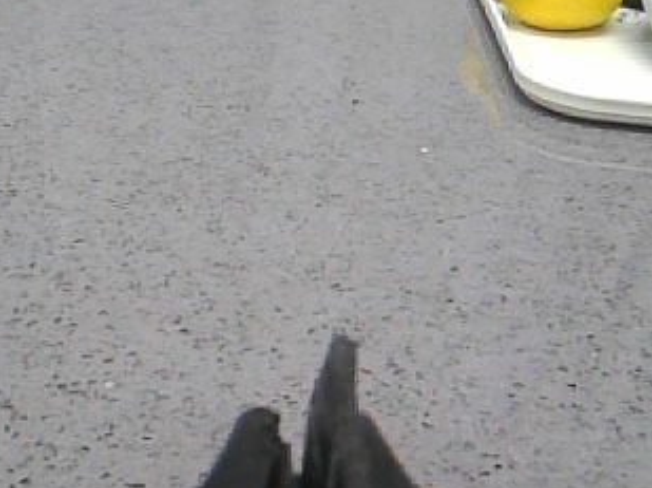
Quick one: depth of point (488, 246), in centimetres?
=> 33.6 centimetres
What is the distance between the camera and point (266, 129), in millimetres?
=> 406 millimetres
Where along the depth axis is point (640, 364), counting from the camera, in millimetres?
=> 282 millimetres
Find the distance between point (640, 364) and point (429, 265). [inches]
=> 2.8 inches
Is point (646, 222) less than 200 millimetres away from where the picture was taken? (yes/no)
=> No
